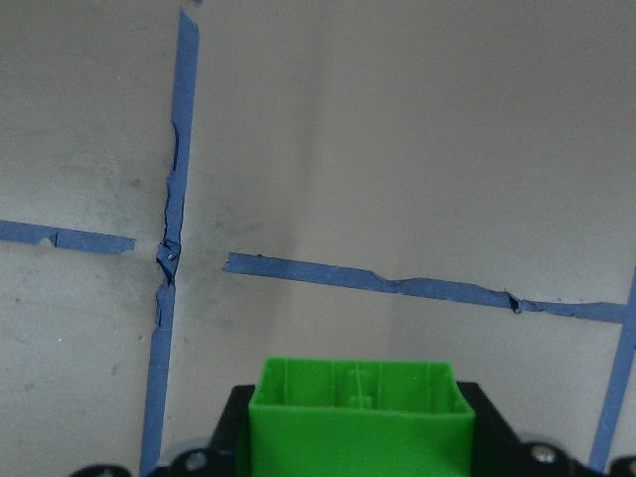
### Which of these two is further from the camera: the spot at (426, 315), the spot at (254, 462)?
The spot at (426, 315).

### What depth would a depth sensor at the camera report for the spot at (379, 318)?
Around 23.8 centimetres.

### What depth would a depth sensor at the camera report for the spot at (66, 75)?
Around 22.0 centimetres.

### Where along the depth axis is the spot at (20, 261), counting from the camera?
Around 23.2 centimetres.

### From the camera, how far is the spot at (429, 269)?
Around 23.5 centimetres.

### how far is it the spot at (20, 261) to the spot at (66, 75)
Around 9.6 centimetres.

